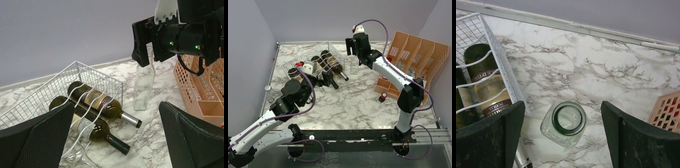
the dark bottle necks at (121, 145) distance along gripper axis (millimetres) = 68
